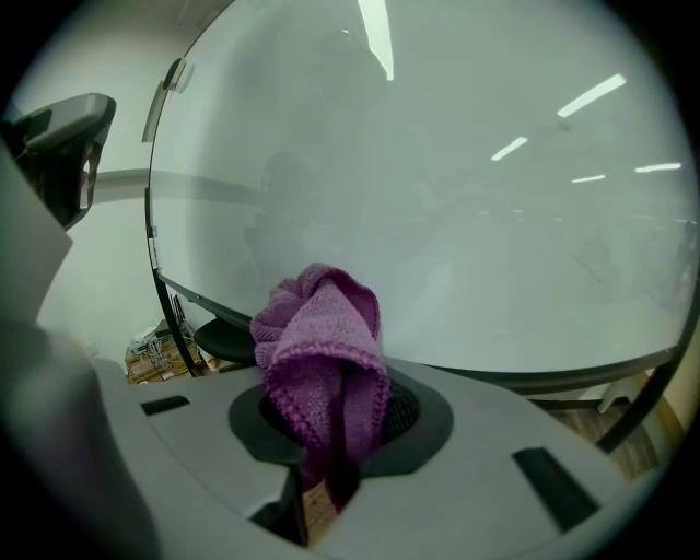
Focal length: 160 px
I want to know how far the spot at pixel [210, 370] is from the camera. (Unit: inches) 36.4 inches.
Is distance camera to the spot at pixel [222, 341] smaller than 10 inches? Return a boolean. False
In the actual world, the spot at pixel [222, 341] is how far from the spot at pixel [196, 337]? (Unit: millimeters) 205 millimeters.
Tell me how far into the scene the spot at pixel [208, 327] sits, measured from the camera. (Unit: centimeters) 74.1 centimeters.
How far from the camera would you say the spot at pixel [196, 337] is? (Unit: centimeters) 67.7 centimeters.
